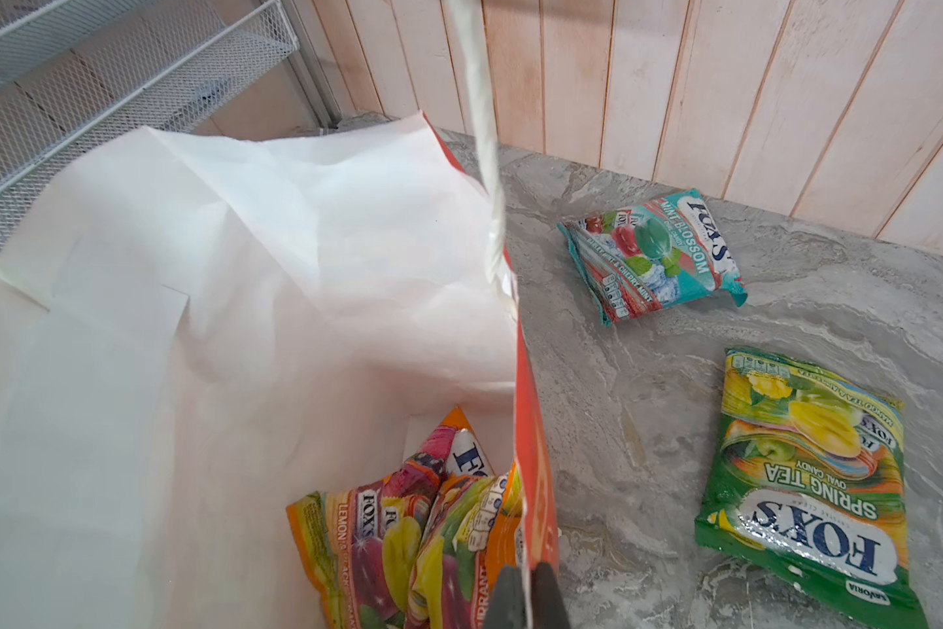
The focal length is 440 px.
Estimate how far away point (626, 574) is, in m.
0.309
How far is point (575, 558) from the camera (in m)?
0.317
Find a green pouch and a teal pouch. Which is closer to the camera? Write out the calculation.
Green pouch: pixel (809, 490), depth ≈ 29.2 cm
Teal pouch: pixel (655, 256), depth ≈ 40.1 cm
Depths: 29.2 < 40.1
Closer: green pouch
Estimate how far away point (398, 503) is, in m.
0.275
